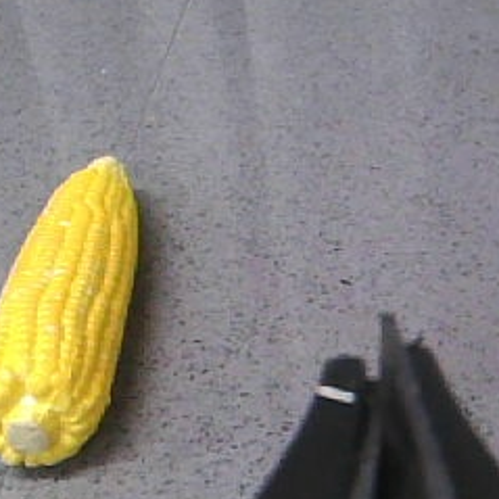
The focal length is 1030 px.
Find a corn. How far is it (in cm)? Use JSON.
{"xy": [44, 364], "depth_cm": 36.2}
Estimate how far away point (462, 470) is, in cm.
8.6
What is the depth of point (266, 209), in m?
0.519
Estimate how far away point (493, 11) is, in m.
0.715
